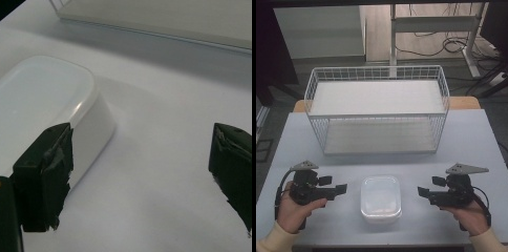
**Question:** What distance is the container located at (x=21, y=110) from the camera at?
A) 430 mm B) 282 mm C) 184 mm D) 657 mm
**Answer:** C

**Question:** the point at (x=71, y=196) further from lens than the point at (x=81, y=100)
A) Yes B) No
**Answer:** A

**Question:** Of the point at (x=224, y=132) and the point at (x=76, y=72), which lies nearer to the camera?
A) the point at (x=76, y=72) B) the point at (x=224, y=132)
**Answer:** B

**Question:** Quick one: depth of the point at (x=223, y=45)?
A) 576 mm B) 236 mm C) 151 mm D) 369 mm
**Answer:** B

**Question:** Guess how far the point at (x=80, y=57) is from the lens.
A) 312 mm B) 685 mm C) 1504 mm
**Answer:** A

**Question:** What distance is the point at (x=130, y=42) from the camera at?
A) 296 mm B) 133 mm C) 199 mm D) 90 mm
**Answer:** A

**Question:** Say how far the point at (x=224, y=132) is from the container located at (x=21, y=110).
A) 107 mm B) 157 mm
**Answer:** B

